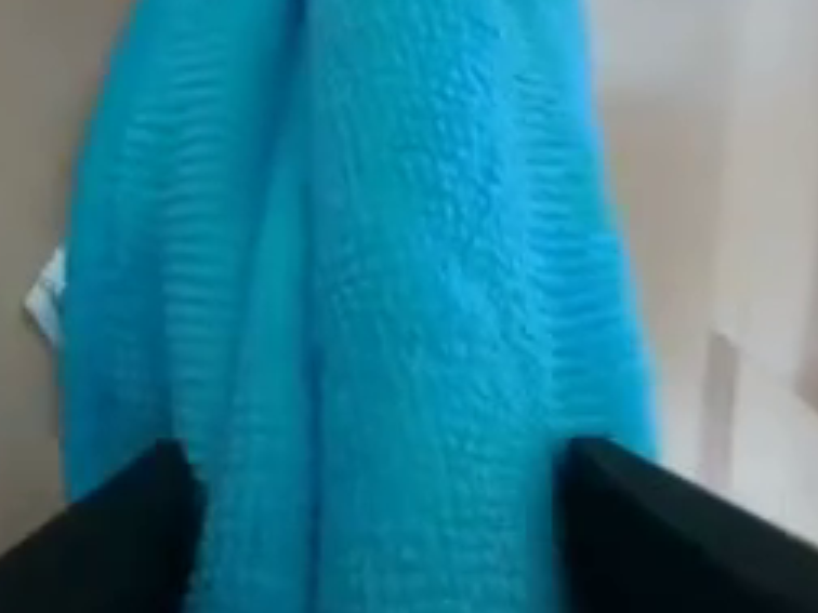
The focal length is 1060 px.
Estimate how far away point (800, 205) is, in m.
0.207
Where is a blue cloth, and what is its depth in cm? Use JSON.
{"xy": [348, 300], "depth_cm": 9.5}
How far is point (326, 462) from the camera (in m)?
0.093
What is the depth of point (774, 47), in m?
0.216
